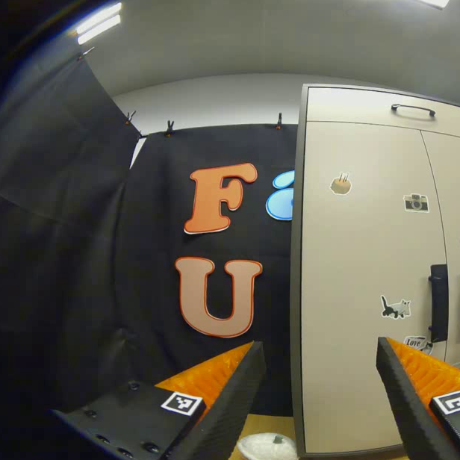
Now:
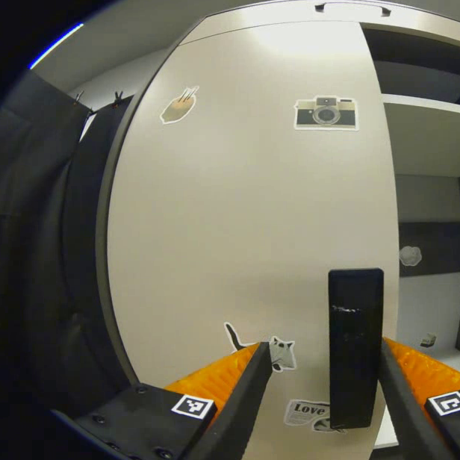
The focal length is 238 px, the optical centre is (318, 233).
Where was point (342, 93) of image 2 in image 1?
[421, 191]
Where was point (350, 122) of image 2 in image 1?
[425, 208]
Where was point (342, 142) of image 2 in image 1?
[423, 220]
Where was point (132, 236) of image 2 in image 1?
[325, 255]
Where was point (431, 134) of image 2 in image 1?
hidden
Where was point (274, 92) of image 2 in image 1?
[392, 189]
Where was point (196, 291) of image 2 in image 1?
[368, 281]
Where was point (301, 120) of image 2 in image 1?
[407, 206]
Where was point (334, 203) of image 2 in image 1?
[423, 243]
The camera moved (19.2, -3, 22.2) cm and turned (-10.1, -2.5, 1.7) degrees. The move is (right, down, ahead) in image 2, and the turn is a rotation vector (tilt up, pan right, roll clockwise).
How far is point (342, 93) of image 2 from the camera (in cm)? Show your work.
Match in image 1: (421, 191)
Lens distortion: too large to triangulate
Estimated depth ~ 17.2 cm
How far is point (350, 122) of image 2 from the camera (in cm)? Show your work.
Match in image 1: (425, 208)
Lens distortion: too large to triangulate
Estimated depth ~ 16.9 cm
